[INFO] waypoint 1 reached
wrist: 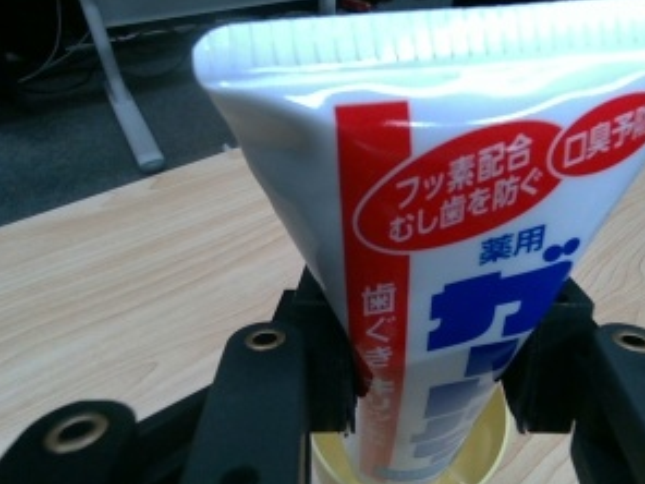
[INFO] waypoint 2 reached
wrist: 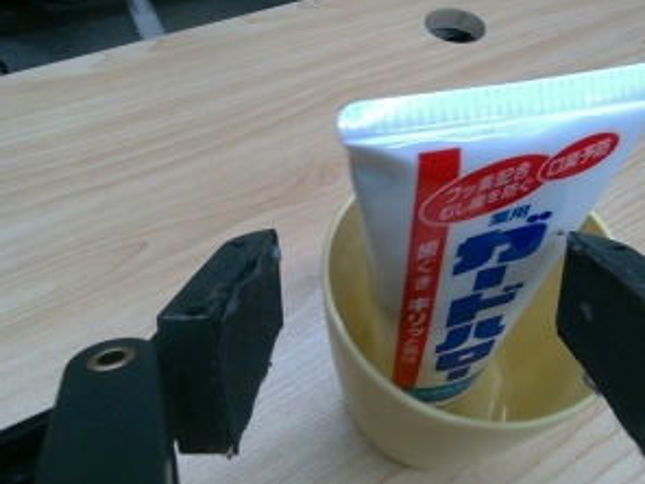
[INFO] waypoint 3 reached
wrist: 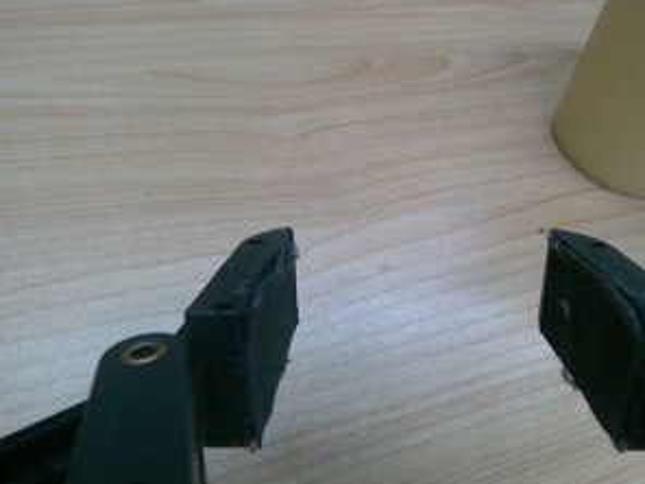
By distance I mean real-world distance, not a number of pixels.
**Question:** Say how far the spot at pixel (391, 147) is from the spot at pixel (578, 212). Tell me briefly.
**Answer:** 3.3 inches or so.

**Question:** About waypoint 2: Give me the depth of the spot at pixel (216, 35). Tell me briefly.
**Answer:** Depth: 14.1 inches.

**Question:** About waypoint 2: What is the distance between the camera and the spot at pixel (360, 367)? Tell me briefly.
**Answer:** 4.4 inches from the camera.

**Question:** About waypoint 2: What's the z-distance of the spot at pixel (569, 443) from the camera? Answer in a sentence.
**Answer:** The depth is 7.5 inches.

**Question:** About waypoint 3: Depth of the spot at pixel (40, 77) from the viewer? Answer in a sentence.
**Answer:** That's 8.1 inches.

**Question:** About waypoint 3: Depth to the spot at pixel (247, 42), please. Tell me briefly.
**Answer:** Approximately 9.1 inches.

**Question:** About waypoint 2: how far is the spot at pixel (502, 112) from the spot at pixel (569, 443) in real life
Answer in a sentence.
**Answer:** They're about 6.9 inches apart.

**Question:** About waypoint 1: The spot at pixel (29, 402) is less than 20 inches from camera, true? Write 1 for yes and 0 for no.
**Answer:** 1

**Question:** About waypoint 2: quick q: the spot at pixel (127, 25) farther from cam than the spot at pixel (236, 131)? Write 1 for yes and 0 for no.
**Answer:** 1

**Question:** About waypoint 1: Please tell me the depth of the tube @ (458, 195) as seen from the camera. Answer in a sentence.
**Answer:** I'd say 2.0 inches.

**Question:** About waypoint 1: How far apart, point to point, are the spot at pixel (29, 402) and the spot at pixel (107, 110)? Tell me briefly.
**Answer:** Approximately 57.3 inches.

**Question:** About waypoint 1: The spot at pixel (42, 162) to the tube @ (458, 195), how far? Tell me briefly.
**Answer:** Looks like 62.3 inches.

